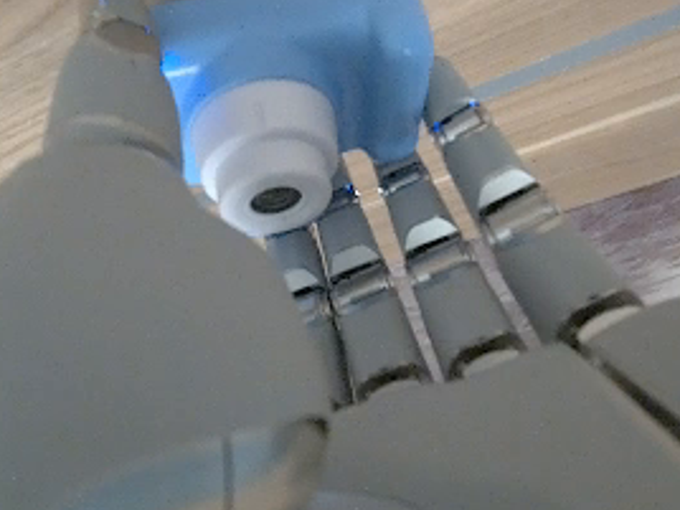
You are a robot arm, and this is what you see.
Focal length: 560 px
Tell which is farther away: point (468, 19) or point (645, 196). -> point (645, 196)
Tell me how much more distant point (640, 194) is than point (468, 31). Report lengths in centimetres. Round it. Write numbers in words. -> twenty-seven centimetres
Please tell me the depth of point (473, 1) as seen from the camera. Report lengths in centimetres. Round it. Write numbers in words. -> twenty-four centimetres
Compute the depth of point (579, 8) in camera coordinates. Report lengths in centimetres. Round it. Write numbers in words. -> twenty-six centimetres
